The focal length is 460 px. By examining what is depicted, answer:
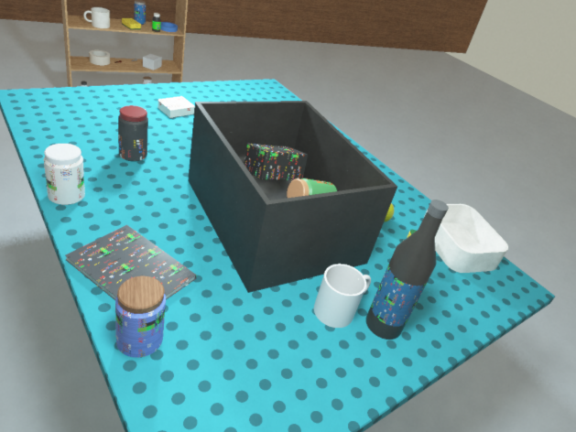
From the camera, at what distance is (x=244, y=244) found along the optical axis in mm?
899

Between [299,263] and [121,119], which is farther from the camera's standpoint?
[121,119]

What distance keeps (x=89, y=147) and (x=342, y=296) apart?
790mm

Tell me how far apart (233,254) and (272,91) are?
3.203 ft

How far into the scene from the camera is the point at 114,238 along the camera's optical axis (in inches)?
37.44

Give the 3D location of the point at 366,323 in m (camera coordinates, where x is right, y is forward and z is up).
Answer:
(0.157, 0.910, -0.213)

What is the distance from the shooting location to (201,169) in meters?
1.07

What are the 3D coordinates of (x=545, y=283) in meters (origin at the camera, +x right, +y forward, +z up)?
(1.275, 2.210, -0.334)

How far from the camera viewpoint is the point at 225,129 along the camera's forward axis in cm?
112.3

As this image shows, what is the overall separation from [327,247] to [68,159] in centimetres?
56.0

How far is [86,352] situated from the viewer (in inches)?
58.30

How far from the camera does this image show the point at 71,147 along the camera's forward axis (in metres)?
0.99

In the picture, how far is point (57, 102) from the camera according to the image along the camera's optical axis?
1369 millimetres

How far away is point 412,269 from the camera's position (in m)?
0.78

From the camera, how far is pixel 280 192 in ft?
3.77

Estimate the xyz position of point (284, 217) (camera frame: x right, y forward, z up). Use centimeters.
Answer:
(-0.6, 82.8, -0.2)

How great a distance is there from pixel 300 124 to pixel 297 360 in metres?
0.64

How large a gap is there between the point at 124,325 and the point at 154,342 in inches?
2.53

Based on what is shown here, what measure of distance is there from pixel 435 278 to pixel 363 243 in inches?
8.28

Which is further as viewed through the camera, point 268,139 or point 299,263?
point 268,139
